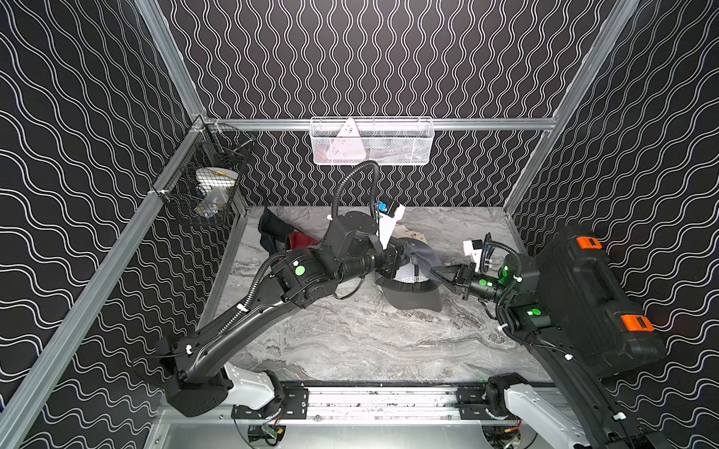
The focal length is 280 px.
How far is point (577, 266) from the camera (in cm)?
75.3
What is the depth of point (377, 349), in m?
0.85
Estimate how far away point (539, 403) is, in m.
0.58
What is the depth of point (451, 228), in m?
1.17
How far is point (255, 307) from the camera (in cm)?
40.5
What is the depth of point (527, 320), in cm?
54.6
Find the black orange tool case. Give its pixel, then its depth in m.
(575, 270), 0.760 m
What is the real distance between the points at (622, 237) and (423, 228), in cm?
61.5
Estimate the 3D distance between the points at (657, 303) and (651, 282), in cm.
4.7
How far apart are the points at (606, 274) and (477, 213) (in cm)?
56.1
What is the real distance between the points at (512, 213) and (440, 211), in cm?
33.7
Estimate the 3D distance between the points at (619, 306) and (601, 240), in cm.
19.6
